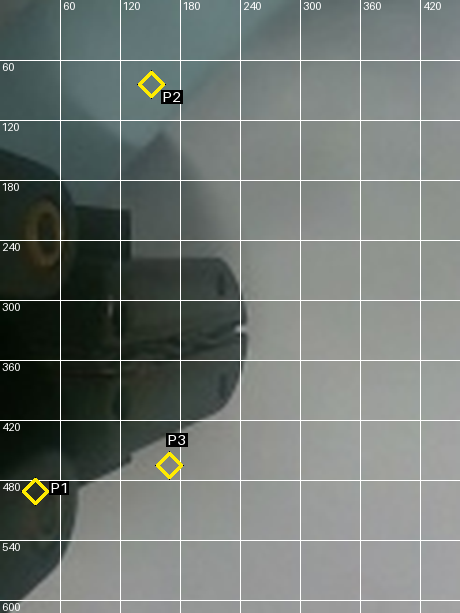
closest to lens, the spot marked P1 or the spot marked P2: spot marked P1
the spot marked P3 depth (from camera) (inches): 5
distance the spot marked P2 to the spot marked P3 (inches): 2
